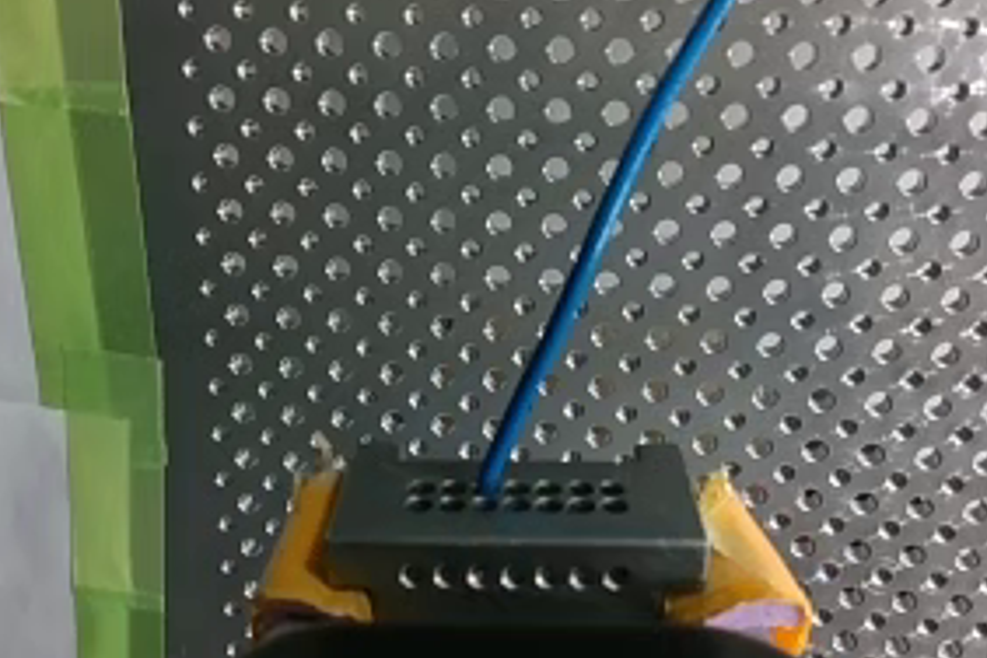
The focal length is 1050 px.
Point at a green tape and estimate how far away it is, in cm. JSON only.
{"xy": [75, 176], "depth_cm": 39.1}
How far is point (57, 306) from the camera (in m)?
0.409
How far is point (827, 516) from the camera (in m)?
0.401
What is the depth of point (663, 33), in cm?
35.1
